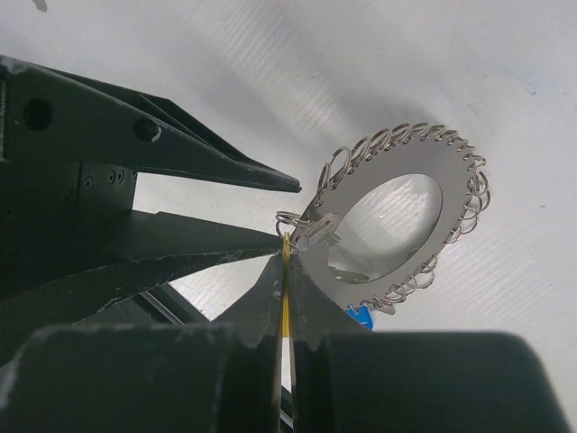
[request] Can you see whether the point at (136, 259) or the point at (205, 113) is farther from the camera?
A: the point at (205, 113) B: the point at (136, 259)
[reply] A: the point at (205, 113)
[request] how far between the point at (541, 48) and the point at (60, 20)
A: 183 mm B: 627 mm C: 338 mm
[reply] C: 338 mm
[request] how far is the point at (477, 199) from the point at (346, 206) in real life
A: 215 mm B: 70 mm C: 40 mm D: 122 mm
[reply] D: 122 mm
[request] What's the 3D distance the point at (136, 259) to the point at (205, 113)?
A: 171 mm B: 83 mm
[reply] A: 171 mm
[request] Camera-to-point at (541, 48) range?
A: 421 mm B: 1405 mm C: 769 mm D: 230 mm
[reply] D: 230 mm
[request] Tell me how far into the scene the point at (346, 206) sits, measured from the camera.
A: 310 mm B: 207 mm
[reply] B: 207 mm
